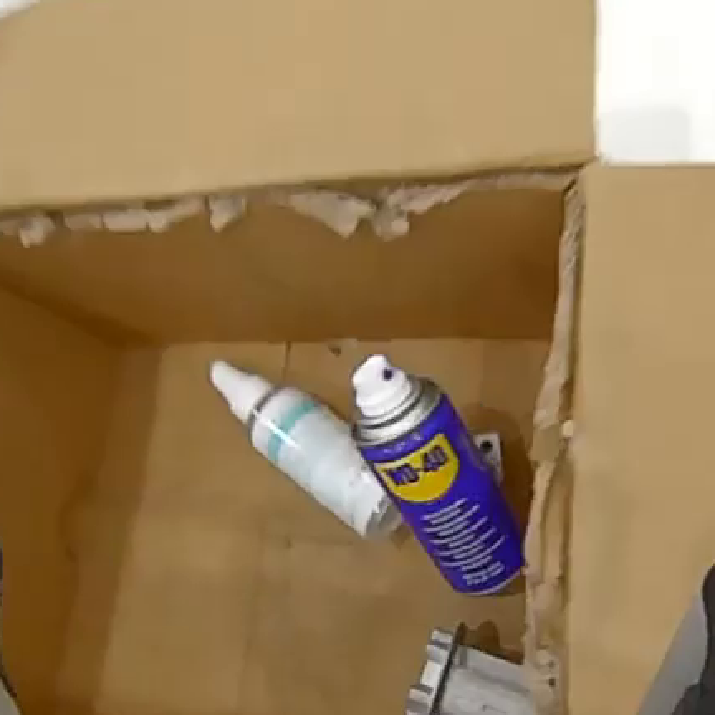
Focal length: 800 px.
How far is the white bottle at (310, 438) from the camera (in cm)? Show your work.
Actual size ≈ 4.0 cm
Endpoints: (281, 473), (334, 412)
Size in pixels = sqrt((334 - 281)^2 + (473 - 412)^2) = 81 px
Depth = focal length * actual size / size in pixels = 800 * 4.0 / 81 = 39.5 cm
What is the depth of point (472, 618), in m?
0.385
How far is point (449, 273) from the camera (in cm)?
34.7
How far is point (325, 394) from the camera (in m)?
0.444
